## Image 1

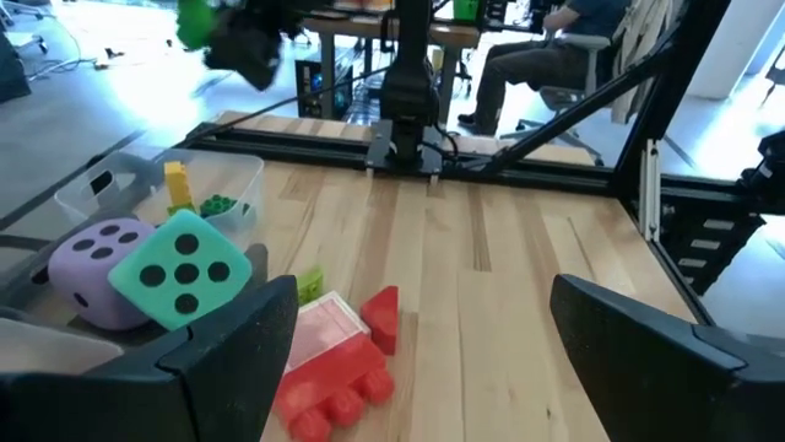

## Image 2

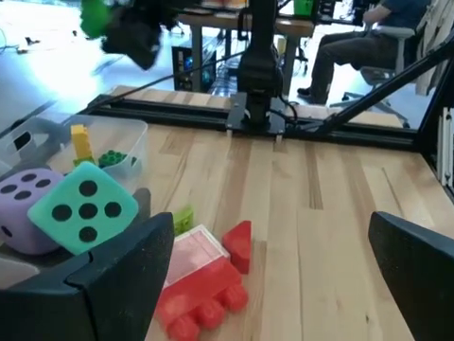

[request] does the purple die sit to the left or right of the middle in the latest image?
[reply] left
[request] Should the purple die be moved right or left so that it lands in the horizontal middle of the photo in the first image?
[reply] right
